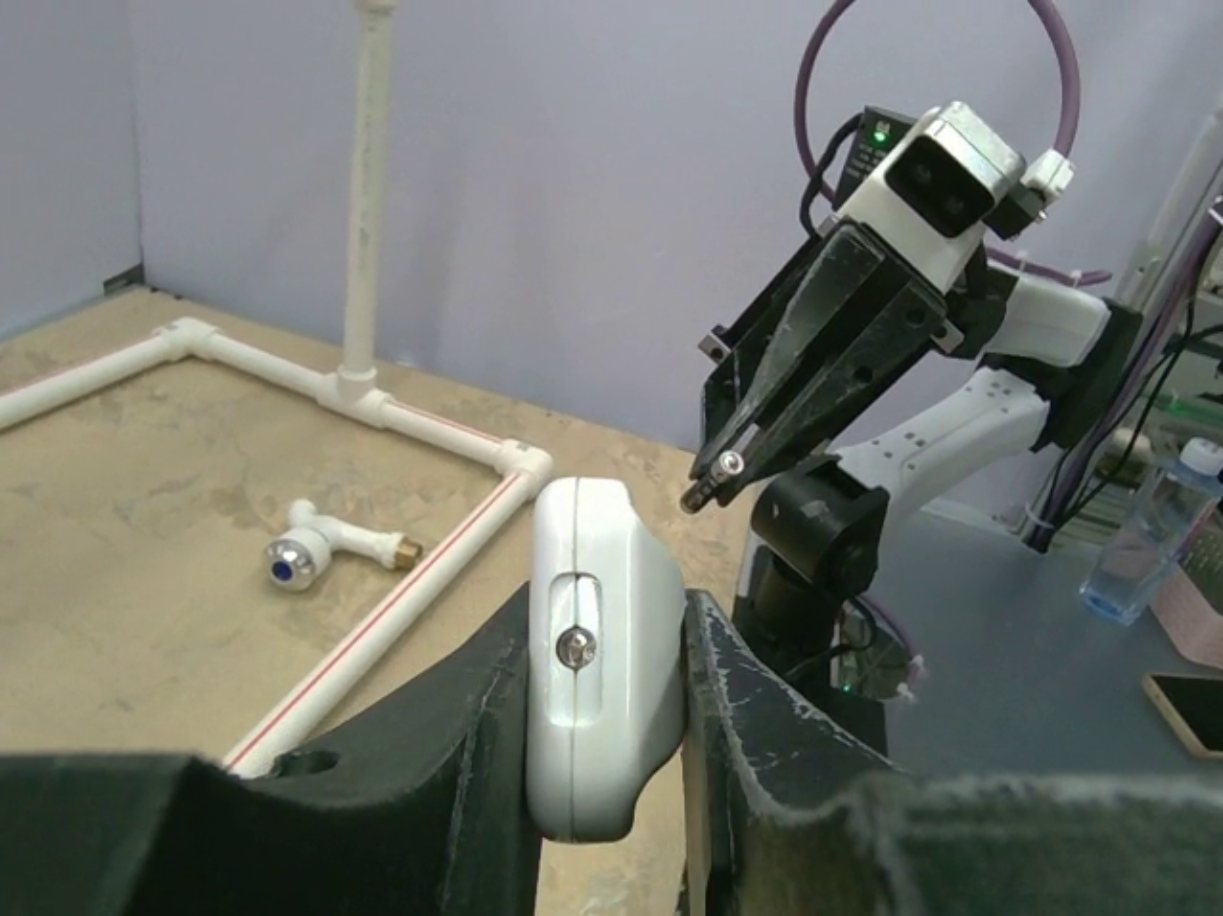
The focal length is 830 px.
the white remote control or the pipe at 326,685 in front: white remote control
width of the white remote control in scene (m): 0.020
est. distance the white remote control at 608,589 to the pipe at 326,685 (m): 0.428
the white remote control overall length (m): 0.046
